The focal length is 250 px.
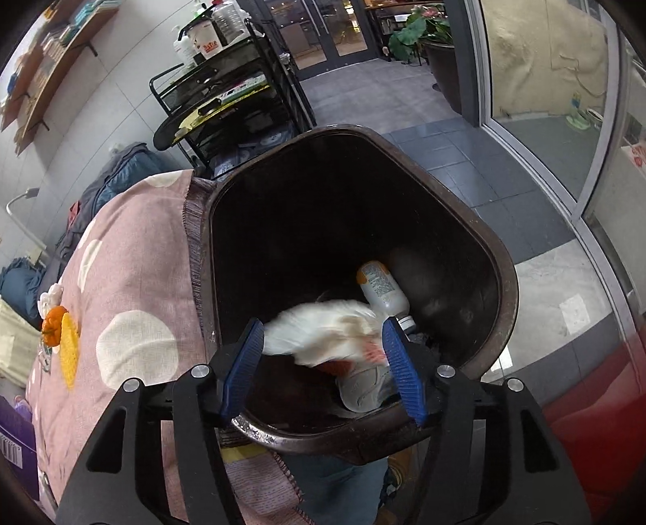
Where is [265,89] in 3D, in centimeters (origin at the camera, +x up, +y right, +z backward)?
(42.1, -14.2, -49.2)

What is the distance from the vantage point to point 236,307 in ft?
0.701

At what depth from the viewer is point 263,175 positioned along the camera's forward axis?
0.291 m

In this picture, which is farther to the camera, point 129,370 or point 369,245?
point 369,245

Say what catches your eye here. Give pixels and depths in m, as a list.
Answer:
- bottle [383,289]: 0.406 m
- bin [503,259]: 0.122 m

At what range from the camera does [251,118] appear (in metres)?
0.655

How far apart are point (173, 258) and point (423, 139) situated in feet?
4.671

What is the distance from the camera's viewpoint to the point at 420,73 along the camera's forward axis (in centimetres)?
214.6

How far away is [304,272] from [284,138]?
0.469 metres

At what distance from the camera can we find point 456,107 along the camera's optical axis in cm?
140.0

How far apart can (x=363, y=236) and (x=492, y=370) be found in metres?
0.576

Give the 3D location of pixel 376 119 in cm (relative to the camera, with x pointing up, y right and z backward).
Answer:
(115.6, 43.0, -175.2)

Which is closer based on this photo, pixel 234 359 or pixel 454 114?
pixel 234 359

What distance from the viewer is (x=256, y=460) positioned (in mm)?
121

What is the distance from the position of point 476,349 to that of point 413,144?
1390mm

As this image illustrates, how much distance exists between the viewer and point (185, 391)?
0.200 ft

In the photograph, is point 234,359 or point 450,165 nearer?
point 234,359

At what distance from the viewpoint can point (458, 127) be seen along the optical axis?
1.184 meters
